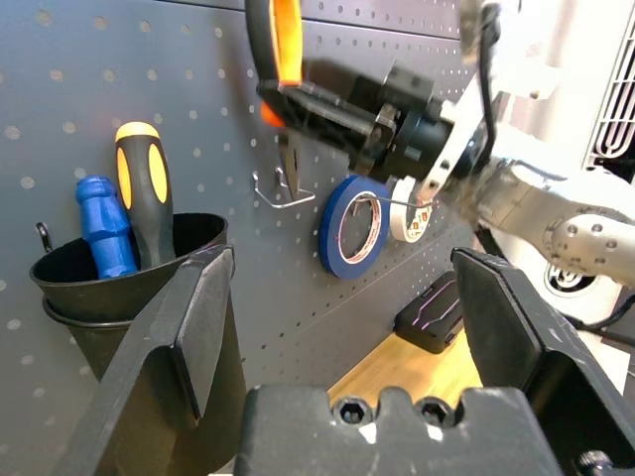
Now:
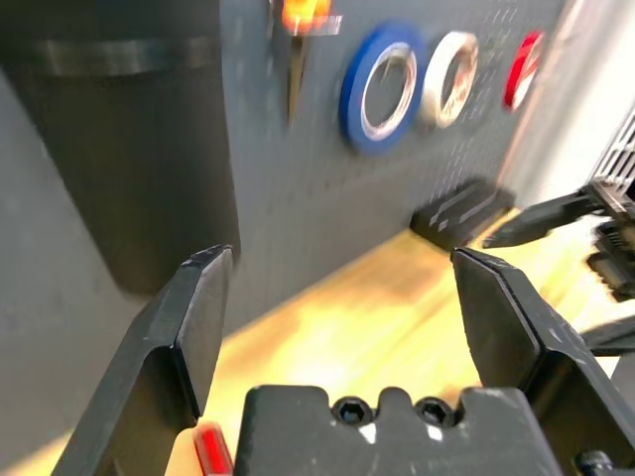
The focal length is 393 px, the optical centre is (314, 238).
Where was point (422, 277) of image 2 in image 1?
[413, 380]
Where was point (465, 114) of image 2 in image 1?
[429, 226]
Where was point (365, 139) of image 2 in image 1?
[344, 266]
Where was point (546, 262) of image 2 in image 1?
hidden
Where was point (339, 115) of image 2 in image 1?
[320, 254]
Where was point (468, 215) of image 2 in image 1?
[447, 312]
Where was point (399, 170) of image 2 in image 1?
[377, 284]
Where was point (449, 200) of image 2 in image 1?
[427, 297]
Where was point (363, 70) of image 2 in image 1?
[336, 217]
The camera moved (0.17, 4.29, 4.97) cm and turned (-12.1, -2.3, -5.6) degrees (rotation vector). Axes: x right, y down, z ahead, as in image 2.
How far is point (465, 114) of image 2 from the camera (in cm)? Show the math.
Same point in image 1: (429, 226)
Lens distortion: small
Without the rotation = (429, 226) rotated by (12.1, 2.3, 5.6) degrees = (454, 153)
Disparity in y = 153 − 114 = 39 px
Pixels from centre = 153 − 238 = -85 px
Depth = (focal length × move down − pixels from centre × move ahead) ÷ disparity = (393 × 4.29 − (-85) × 4.97) ÷ 39 = (1685.97 − (-422.45)) ÷ 39 = 2108.42 ÷ 39 = 54.1 cm
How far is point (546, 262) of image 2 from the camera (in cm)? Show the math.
Same point in image 1: hidden, so can't triangulate
Estimated depth ≈ 54.8 cm
